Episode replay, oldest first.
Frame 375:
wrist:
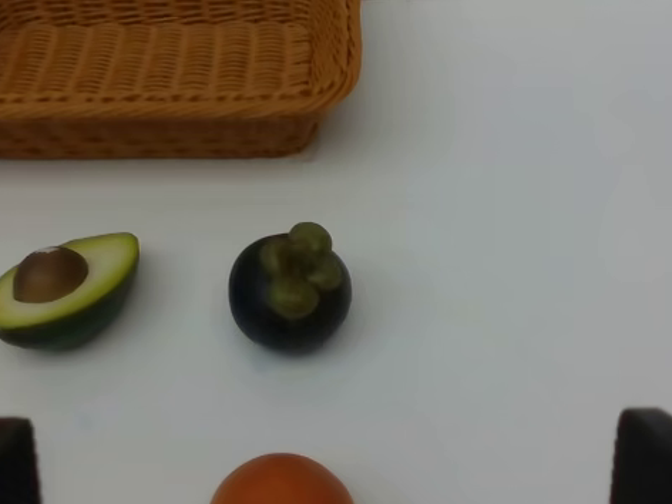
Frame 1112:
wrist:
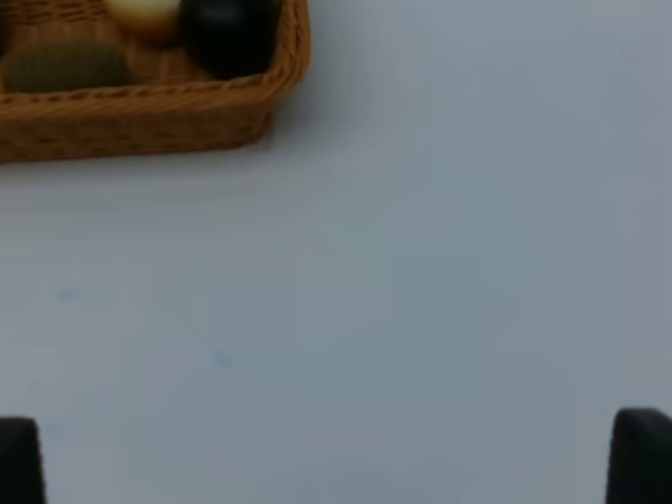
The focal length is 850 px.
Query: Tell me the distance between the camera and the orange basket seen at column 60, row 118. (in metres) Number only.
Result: 0.485
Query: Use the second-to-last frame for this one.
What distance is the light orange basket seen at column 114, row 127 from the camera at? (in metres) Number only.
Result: 0.523
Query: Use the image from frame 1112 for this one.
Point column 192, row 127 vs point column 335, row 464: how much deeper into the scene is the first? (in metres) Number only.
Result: 0.119
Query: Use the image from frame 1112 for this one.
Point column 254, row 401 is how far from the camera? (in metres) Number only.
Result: 0.429
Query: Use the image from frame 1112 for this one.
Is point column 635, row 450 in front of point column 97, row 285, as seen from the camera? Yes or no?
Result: Yes.
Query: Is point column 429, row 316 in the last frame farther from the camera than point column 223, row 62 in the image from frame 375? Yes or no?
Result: No.
